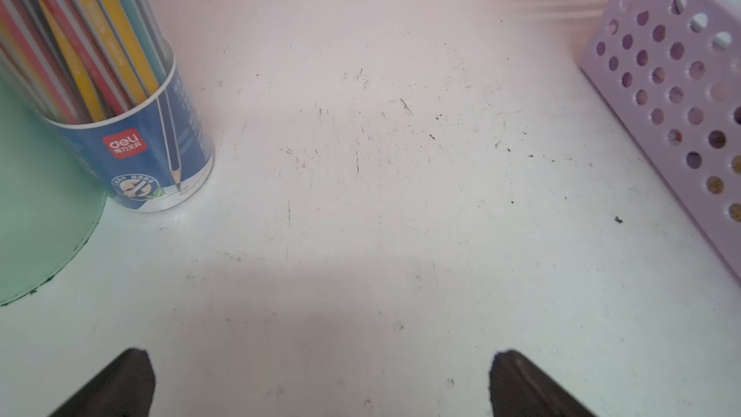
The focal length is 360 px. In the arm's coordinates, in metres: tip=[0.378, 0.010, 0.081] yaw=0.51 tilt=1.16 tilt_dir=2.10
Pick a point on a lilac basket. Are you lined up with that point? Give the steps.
Lilac basket: pixel (718, 100)
Going straight down, the gripper lands at: (327, 410)
Gap right in the image ~ 0.186 m
Gap up in the image ~ 0.106 m
Image right, in the arm's axes = (cos(yaw), sin(yaw)) = (cos(0.51), sin(0.51)) = (0.873, 0.488)
Image up, in the arm's axes = (-sin(yaw), cos(yaw)) = (-0.488, 0.873)
Move = gap right * image right + gap up * image up = 0.186 * (0.873, 0.488) + 0.106 * (-0.488, 0.873) = (0.111, 0.183) m
Target = tip + move = (0.378, 0.010) + (0.111, 0.183) = (0.489, 0.193) m
Length of the move = sqrt(0.111**2 + 0.183**2) = 0.214 m
Lined up (within 0.02 m)? 0.214 >= 0.02, so no
